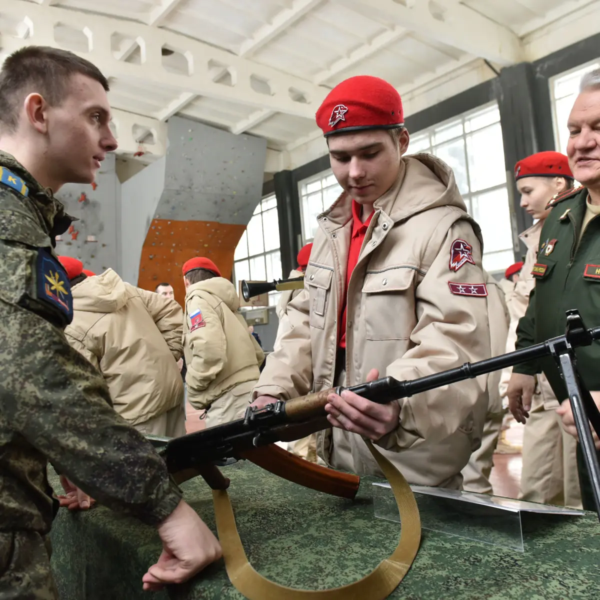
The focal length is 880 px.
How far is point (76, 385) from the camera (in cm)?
129.9
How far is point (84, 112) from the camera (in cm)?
148.2
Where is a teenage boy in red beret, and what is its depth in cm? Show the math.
Pixel: (388, 298)
Endpoints: (376, 79), (409, 481)
Apparent size = √((409 − 376)² + (481 − 79)²) = 403 px
True size ≈ 76.5 cm
Distance = focal length × true size ÷ apparent size = 880 × 76.5 ÷ 403 = 167.0 cm
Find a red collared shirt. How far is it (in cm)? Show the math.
Pixel: (353, 260)
Endpoints: (339, 346), (360, 204)
Apparent size = √((360 − 339)² + (346 − 204)²) = 144 px
True size ≈ 29.2 cm
Distance = focal length × true size ÷ apparent size = 880 × 29.2 ÷ 144 = 178.4 cm
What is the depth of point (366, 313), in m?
1.676
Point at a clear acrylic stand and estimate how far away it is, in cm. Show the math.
Pixel: (466, 513)
Endpoints: (374, 501), (583, 513)
Apparent size = √((583 − 374)² + (513 − 501)²) = 209 px
True size ≈ 33.8 cm
Distance = focal length × true size ÷ apparent size = 880 × 33.8 ÷ 209 = 142.3 cm
